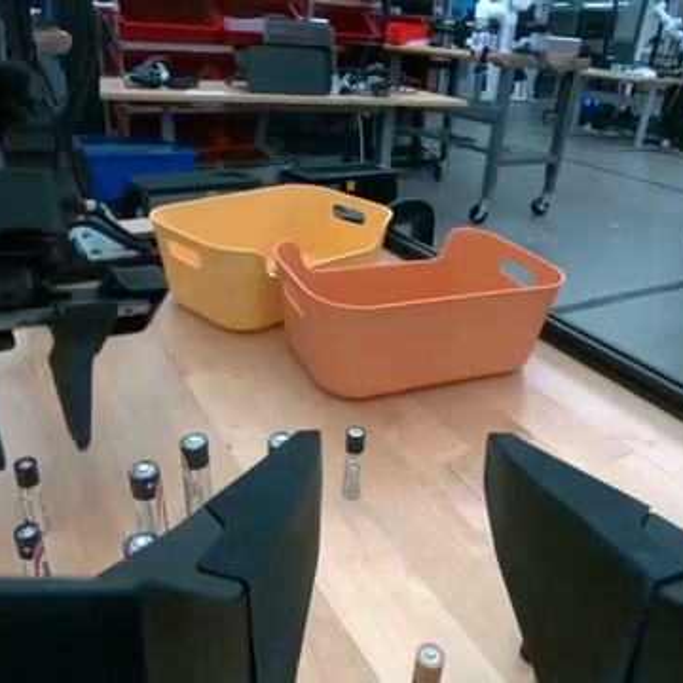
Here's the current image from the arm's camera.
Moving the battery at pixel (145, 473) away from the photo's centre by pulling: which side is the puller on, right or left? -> left
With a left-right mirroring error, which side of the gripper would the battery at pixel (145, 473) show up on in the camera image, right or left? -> right
